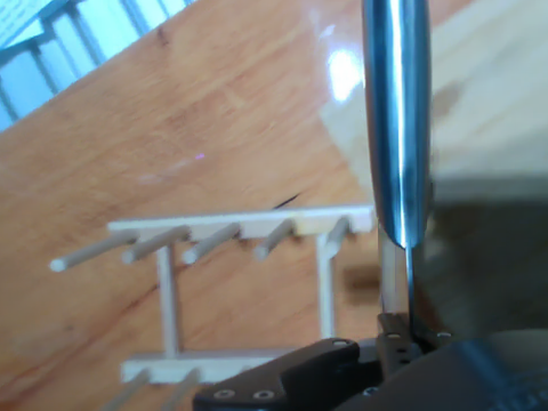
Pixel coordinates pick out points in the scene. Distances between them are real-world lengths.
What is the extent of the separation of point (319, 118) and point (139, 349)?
9.89 inches

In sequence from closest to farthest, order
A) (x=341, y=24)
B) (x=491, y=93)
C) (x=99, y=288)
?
(x=491, y=93) → (x=341, y=24) → (x=99, y=288)

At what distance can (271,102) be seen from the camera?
0.402 meters

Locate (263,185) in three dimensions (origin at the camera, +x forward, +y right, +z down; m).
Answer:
(0.413, -0.009, -0.016)

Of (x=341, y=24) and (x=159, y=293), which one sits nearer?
(x=341, y=24)

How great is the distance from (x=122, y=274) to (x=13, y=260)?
101mm

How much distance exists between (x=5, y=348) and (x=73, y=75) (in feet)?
0.824

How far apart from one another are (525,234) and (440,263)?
0.063 metres

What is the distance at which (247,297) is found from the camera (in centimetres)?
43.0

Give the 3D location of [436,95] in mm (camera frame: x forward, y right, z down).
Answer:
(359, 115, -78)

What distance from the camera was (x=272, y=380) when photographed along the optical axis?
117 mm

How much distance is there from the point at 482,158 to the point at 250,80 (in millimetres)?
183

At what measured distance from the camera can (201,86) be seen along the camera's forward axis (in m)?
0.412

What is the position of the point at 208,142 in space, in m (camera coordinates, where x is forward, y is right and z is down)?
(0.418, -0.052, -0.051)

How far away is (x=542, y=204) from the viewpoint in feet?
1.157

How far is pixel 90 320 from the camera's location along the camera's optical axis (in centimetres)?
46.2

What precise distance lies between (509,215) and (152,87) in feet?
0.952

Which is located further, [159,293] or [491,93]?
[159,293]

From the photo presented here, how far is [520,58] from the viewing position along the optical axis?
1.127ft

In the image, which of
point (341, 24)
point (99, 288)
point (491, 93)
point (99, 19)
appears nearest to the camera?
point (491, 93)

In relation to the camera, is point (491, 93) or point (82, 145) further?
point (82, 145)

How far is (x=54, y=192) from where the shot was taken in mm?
452

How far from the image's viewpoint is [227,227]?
386 millimetres
